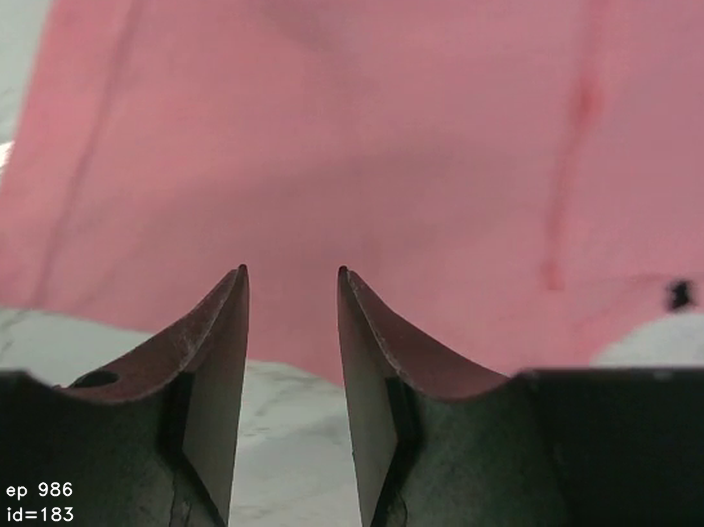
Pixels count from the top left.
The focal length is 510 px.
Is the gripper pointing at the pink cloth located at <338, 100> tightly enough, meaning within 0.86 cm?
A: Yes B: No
B
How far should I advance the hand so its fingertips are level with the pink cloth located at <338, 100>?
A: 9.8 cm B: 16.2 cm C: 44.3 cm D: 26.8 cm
A
